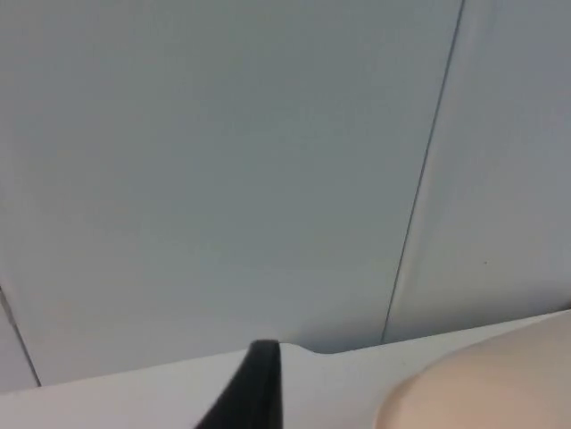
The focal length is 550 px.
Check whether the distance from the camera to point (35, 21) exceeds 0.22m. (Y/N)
Y

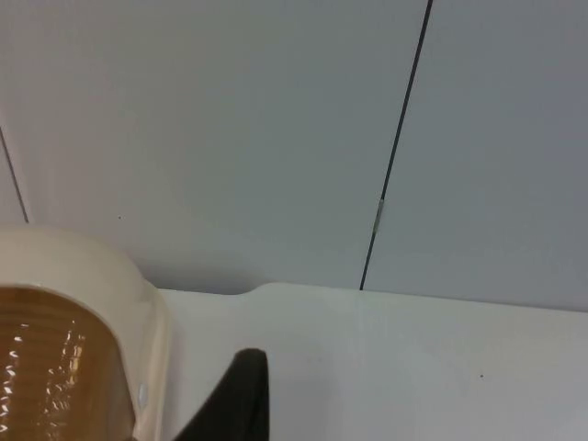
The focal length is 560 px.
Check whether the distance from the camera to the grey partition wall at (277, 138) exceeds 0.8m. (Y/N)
N

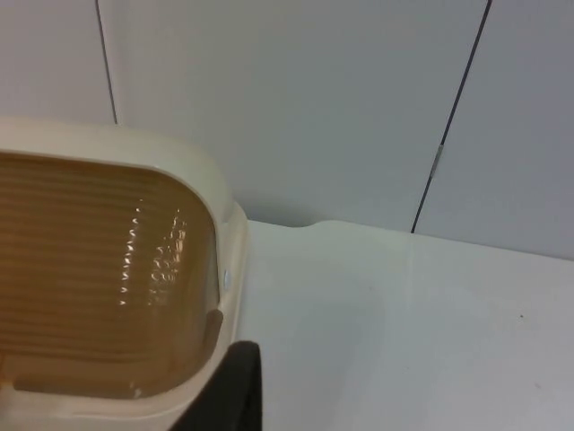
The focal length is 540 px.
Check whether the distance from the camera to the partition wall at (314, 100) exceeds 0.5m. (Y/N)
Y

